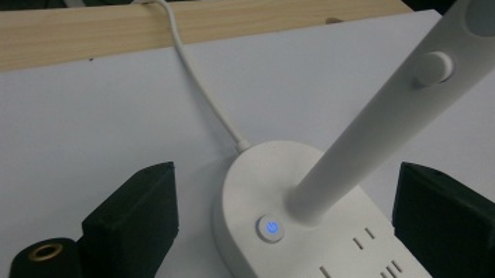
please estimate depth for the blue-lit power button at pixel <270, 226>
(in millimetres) 163 millimetres
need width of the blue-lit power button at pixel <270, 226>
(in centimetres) 1.5 centimetres
